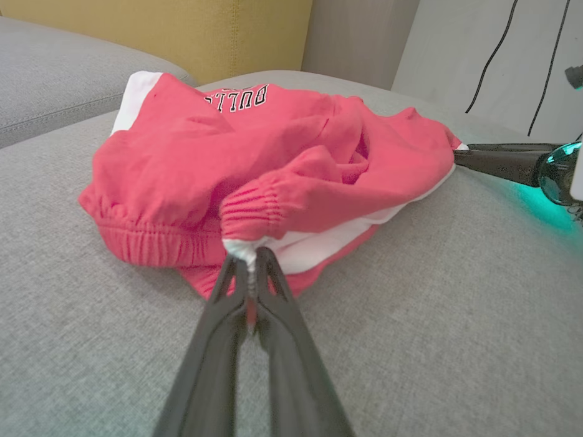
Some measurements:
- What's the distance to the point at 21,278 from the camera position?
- 12 cm
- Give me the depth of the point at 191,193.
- 12 cm
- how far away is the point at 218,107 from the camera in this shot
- 26 cm
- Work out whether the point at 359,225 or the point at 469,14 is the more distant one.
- The point at 469,14
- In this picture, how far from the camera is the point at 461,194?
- 27 cm
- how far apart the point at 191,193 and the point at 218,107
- 16 cm
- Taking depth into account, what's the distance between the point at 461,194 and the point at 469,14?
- 85 cm
